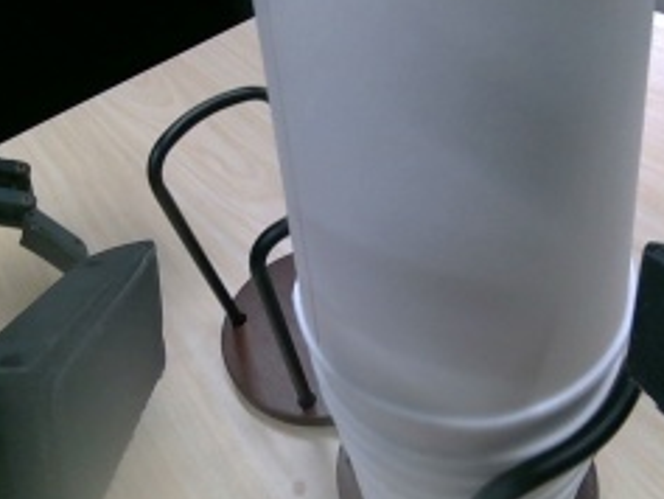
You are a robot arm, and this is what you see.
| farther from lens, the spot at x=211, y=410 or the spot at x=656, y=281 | The spot at x=211, y=410 |
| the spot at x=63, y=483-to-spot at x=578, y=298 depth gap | 33 mm |
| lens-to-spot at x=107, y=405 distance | 79 mm |
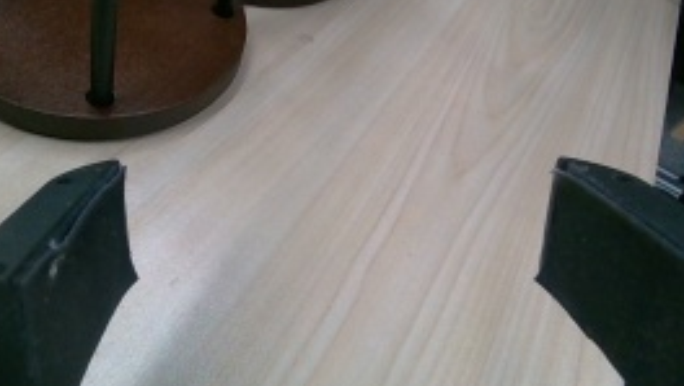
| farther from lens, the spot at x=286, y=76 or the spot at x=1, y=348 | The spot at x=286, y=76 |
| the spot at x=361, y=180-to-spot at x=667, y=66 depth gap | 118 mm |
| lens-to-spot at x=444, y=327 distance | 170 mm |
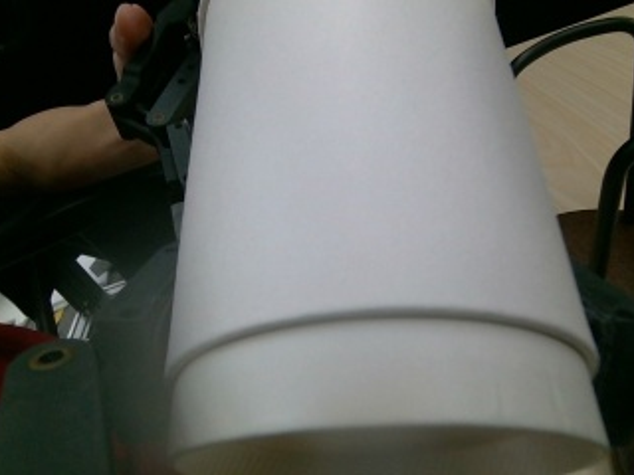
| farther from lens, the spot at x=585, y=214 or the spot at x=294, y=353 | The spot at x=585, y=214 |
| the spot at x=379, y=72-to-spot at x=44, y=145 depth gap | 322 mm |
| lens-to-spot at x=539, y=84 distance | 418 mm |
